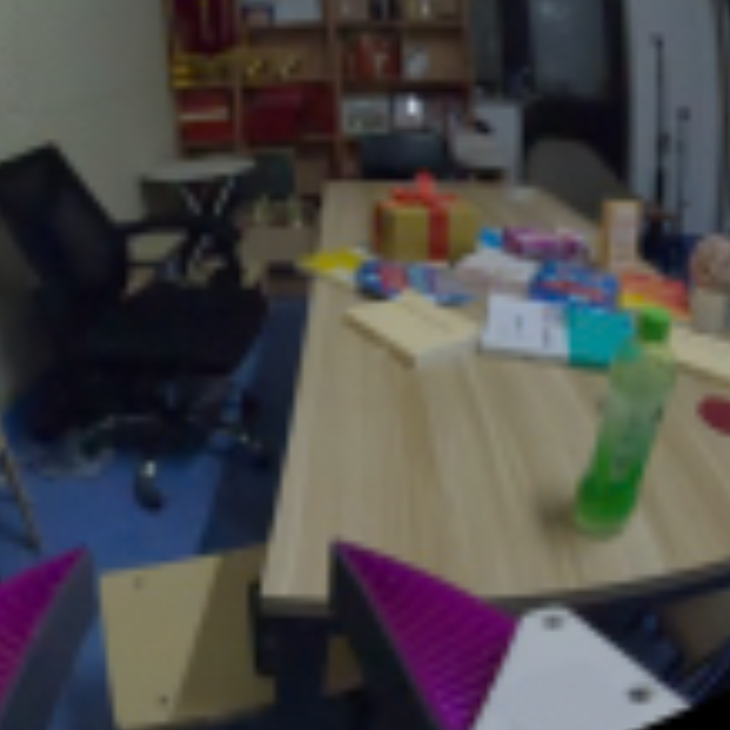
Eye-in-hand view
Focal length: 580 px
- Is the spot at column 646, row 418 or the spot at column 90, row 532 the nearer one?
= spot at column 646, row 418
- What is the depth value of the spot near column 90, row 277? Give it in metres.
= 1.61
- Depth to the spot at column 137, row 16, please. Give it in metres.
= 2.29
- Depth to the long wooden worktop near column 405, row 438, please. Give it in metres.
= 0.67
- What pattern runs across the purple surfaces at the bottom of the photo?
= Thin parallel ridges
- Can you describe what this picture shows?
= An indoor room with a long table holding a green bottle, a ribboned box and assorted colourful packages, with a dark chair to the left, shelves in the background and purple-faced gripper parts at the bottom.
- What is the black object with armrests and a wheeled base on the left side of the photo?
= Chair
